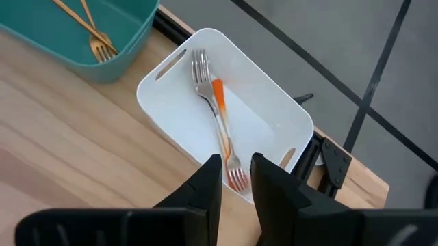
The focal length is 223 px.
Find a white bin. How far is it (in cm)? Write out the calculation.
Position in the image: (287, 112)
Edges: (189, 154), (265, 73)
Size in pixels = √((265 - 189)² + (154 - 73)²) = 111 px
Physical size ≈ 14.7 cm
Distance = focal length · physical size / size in pixels = 223 · 14.7 / 111 = 29.5 cm
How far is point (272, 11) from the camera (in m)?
1.53
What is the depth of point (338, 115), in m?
1.49
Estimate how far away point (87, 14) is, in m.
0.30
